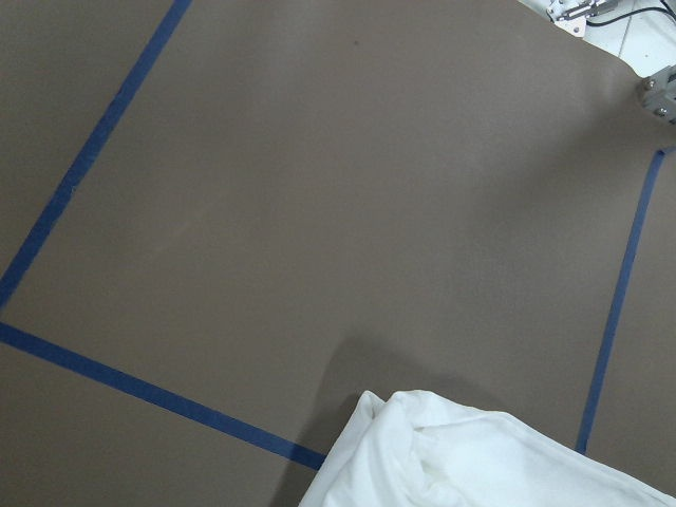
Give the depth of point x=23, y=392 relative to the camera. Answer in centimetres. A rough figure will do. 28 centimetres
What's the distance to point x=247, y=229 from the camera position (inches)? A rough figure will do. 13 inches
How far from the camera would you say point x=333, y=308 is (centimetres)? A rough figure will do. 33 centimetres
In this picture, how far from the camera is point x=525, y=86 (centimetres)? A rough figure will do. 40 centimetres
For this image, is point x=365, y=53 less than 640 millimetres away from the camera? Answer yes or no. yes
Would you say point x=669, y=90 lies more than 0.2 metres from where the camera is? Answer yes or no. yes
